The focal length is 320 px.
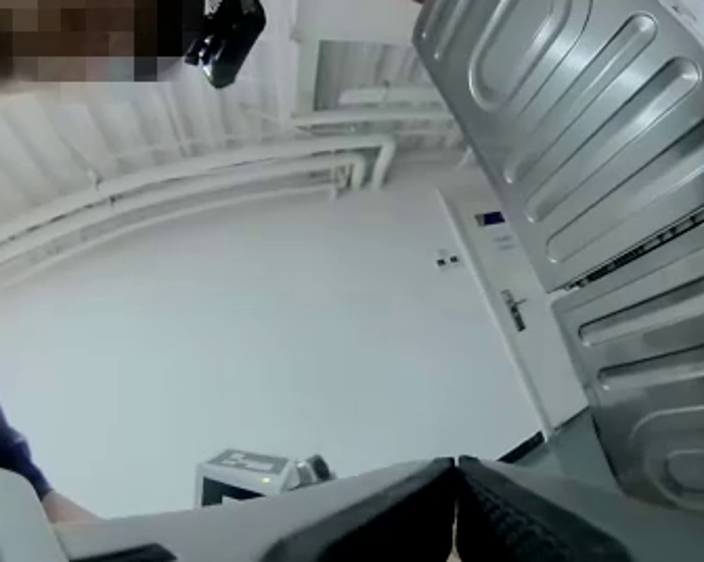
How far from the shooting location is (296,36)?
1.273 meters

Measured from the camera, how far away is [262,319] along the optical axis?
191.4cm

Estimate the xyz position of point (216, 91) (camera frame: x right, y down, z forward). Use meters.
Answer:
(-0.805, -1.037, 1.688)

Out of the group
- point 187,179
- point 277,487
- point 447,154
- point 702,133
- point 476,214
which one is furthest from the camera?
point 447,154

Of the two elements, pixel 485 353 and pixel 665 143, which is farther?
pixel 485 353

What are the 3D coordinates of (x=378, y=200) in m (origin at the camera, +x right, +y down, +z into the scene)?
(0.175, -0.590, 2.308)

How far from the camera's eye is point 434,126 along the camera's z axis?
2.070 meters

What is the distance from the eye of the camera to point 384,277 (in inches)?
82.29

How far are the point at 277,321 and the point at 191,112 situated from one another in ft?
4.294

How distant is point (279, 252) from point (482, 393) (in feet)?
5.221

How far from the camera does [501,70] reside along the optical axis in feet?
1.695

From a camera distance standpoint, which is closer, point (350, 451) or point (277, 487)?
point (277, 487)

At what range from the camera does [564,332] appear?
20.53 inches

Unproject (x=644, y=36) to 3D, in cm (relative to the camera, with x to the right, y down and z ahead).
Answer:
(35.5, -34.8, 24.3)

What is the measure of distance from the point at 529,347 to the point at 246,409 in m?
1.882

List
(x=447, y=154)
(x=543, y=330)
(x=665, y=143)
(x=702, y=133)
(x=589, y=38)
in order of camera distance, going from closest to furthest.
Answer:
1. (x=702, y=133)
2. (x=665, y=143)
3. (x=589, y=38)
4. (x=543, y=330)
5. (x=447, y=154)

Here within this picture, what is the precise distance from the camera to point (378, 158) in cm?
211.3

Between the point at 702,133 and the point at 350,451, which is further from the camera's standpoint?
the point at 350,451

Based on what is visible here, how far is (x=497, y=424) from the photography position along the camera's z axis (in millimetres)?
1789

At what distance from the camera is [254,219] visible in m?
2.144

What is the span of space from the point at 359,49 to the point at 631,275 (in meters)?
1.886

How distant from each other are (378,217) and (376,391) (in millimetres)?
1187

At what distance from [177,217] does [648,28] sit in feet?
7.851
